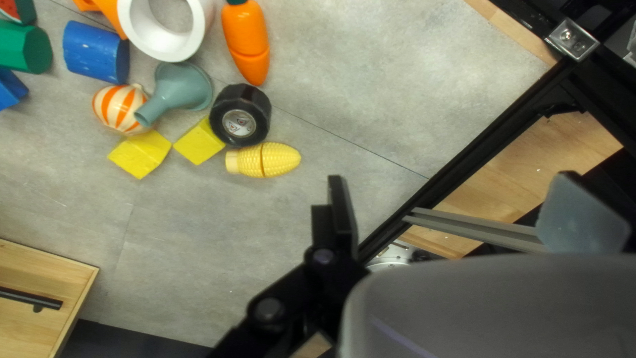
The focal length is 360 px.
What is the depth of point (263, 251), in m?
0.525
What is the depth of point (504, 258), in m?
0.083
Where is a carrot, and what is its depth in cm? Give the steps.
Position in the image: (248, 40)
Edge pixels: (228, 47), (268, 38)
Span in pixels = sqrt((268 - 228)^2 + (47 - 38)^2) = 41 px
Real span ≈ 3.3 cm
Depth = focal length * real span / span in pixels = 360 * 3.3 / 41 = 29.0 cm
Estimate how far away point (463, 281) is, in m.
0.077
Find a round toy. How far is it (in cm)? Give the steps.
Position in the image: (117, 110)
Edge pixels: (118, 85), (122, 133)
Span in pixels = sqrt((122 - 118)^2 + (133 - 85)^2) = 48 px
Real span ≈ 4.1 cm
Depth = focal length * real span / span in pixels = 360 * 4.1 / 48 = 30.7 cm
